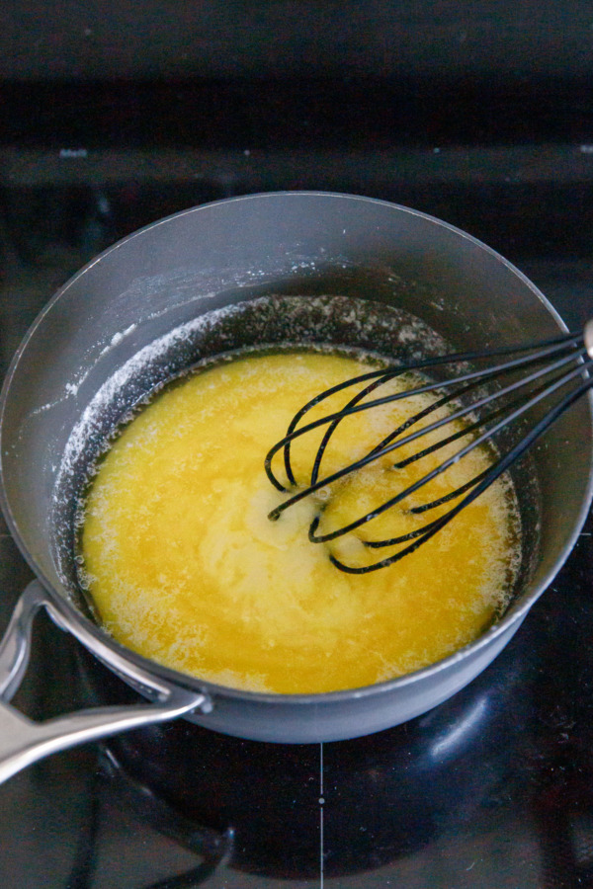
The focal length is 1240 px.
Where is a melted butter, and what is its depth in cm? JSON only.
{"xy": [265, 569], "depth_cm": 43.0}
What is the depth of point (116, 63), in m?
0.493
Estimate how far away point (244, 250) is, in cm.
46.2
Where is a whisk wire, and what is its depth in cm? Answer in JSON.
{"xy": [397, 396], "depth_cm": 37.3}
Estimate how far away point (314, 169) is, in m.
0.517
